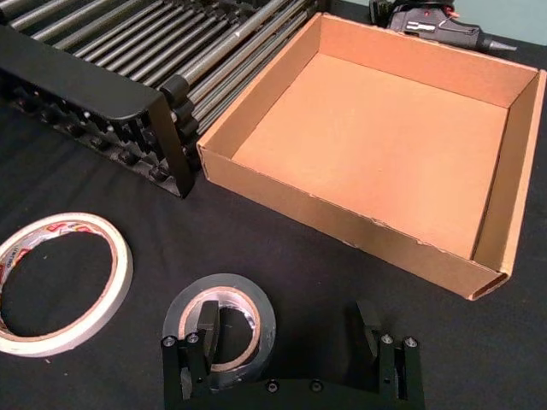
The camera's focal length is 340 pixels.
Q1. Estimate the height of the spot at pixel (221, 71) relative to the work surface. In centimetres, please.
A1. approx. 6.6 centimeters

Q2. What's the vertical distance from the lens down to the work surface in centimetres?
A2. approx. 20.3 centimeters

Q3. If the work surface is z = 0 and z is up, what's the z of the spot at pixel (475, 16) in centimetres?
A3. approx. 1.7 centimeters

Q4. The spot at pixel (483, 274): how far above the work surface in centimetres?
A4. approx. 3.1 centimeters

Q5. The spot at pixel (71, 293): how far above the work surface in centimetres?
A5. approx. 0.0 centimeters

